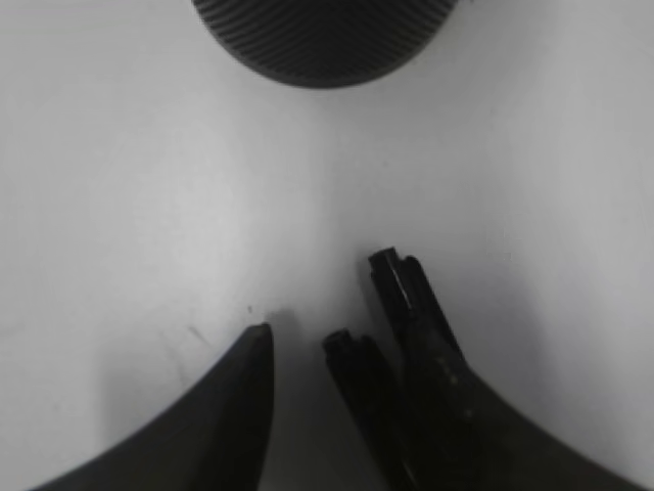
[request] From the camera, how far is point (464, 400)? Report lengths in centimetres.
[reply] Maybe 8.4 centimetres.
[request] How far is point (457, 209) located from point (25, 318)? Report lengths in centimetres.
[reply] Roughly 11.5 centimetres in a straight line.
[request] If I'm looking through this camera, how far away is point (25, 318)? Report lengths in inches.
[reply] Roughly 5.1 inches from the viewpoint.
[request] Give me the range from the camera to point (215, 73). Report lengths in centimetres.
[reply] 13.4 centimetres or so.
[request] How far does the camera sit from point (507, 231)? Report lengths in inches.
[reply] 5.2 inches.
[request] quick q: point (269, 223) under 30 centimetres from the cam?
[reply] yes
